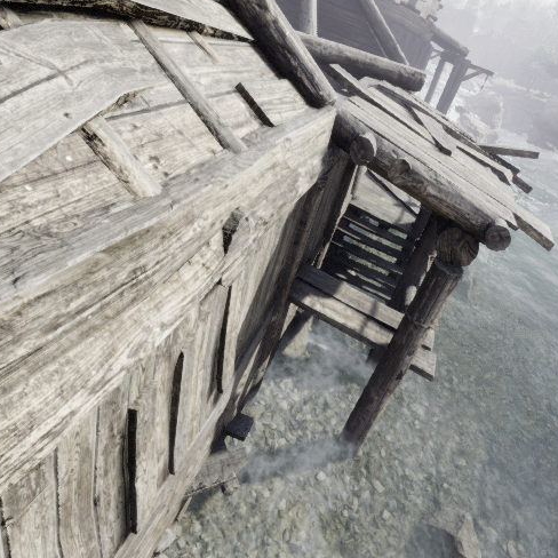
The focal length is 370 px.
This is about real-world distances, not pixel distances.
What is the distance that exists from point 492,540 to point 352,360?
4.00 meters

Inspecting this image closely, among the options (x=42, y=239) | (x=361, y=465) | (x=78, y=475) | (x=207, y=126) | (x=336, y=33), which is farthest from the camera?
(x=336, y=33)

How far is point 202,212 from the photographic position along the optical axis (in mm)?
2114

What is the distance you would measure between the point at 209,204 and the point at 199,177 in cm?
16

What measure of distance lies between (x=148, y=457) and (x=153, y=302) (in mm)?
1493

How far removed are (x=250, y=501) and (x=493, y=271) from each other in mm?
12667

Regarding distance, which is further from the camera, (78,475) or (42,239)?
(78,475)

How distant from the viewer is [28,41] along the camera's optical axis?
1585 mm

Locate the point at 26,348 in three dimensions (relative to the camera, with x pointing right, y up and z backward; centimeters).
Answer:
(-84, -22, -135)

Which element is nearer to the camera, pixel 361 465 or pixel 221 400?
pixel 221 400

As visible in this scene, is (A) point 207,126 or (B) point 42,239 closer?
(B) point 42,239

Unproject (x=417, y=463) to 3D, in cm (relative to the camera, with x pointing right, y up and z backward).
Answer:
(282, -368, -748)

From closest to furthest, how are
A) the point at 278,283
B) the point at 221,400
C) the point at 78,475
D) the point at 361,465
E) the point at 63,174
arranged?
1. the point at 63,174
2. the point at 78,475
3. the point at 221,400
4. the point at 278,283
5. the point at 361,465

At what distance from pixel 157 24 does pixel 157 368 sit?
2.38m

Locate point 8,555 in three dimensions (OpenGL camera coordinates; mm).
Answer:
(-1193, -1219, -1878)

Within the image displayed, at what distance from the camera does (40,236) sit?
1426 millimetres

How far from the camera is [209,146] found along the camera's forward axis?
238 centimetres

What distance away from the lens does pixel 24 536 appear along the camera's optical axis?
1934 mm

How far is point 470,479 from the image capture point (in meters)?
7.52

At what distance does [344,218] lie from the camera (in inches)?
371

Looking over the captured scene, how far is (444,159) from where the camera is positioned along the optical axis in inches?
182

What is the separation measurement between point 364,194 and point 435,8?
593 inches

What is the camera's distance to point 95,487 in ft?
7.97
